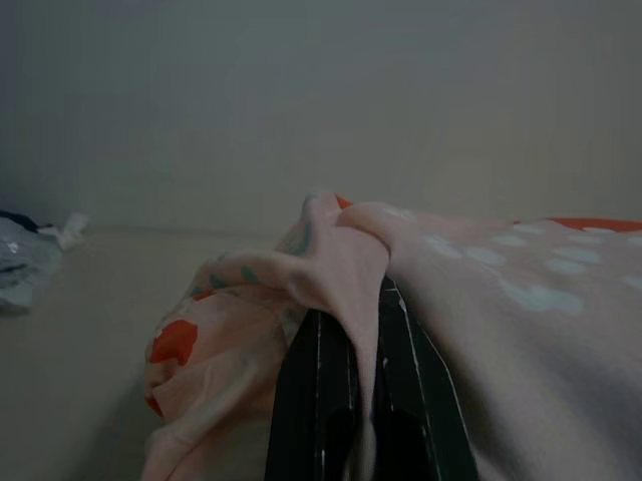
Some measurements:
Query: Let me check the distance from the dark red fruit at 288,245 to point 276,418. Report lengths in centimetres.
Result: I can't see the dark red fruit here.
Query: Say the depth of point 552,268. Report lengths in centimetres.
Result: 12.3 centimeters from the camera.
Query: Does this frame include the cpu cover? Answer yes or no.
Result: No.
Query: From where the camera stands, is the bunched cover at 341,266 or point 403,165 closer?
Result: It's the bunched cover at 341,266.
